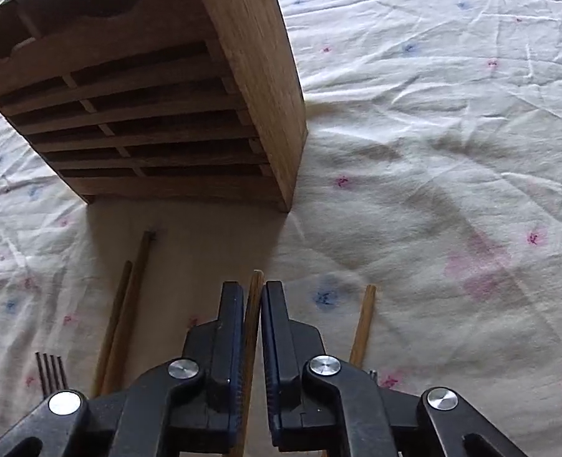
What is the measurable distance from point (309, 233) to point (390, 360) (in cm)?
6.8

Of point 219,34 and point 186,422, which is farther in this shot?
point 219,34

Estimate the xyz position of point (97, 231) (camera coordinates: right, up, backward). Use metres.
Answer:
(-0.107, -0.004, -0.208)

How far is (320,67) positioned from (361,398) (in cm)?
21.5

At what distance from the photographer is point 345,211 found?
0.17m

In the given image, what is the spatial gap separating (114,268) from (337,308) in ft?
0.39

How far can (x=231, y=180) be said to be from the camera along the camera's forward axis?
0.17 m

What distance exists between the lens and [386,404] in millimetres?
75

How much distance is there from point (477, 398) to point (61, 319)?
20.0cm

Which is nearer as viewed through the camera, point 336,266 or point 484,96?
point 336,266

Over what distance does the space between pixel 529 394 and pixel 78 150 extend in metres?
0.23

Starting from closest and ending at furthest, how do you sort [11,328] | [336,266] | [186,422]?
[186,422] → [336,266] → [11,328]

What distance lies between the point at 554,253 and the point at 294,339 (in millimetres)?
122

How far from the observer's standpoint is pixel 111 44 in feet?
0.37

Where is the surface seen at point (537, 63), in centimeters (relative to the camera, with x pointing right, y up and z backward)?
(16.8, 9.9, -19.0)

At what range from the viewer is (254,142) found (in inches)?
5.81

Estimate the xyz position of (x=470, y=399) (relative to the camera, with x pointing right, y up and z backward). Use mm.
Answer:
(70, -63, -118)

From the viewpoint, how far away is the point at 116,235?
0.663 feet

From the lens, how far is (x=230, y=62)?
11.6 centimetres

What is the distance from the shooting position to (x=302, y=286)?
0.527ft

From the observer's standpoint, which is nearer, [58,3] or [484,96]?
[58,3]

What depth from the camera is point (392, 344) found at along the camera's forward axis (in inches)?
5.43

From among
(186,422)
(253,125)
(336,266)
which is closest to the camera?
(186,422)
